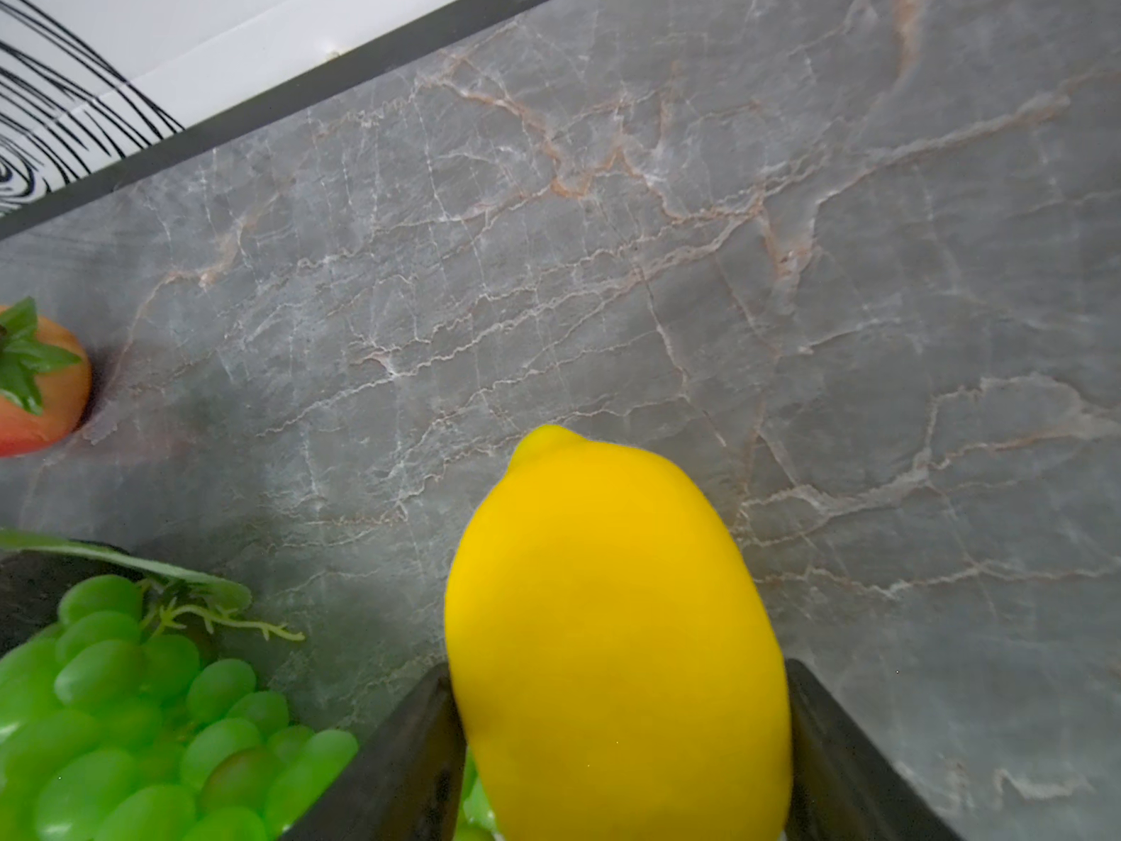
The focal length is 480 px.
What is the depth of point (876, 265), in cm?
12.3
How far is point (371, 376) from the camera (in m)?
0.173
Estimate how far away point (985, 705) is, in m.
0.104
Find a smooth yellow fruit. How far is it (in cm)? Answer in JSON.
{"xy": [566, 686], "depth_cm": 7.2}
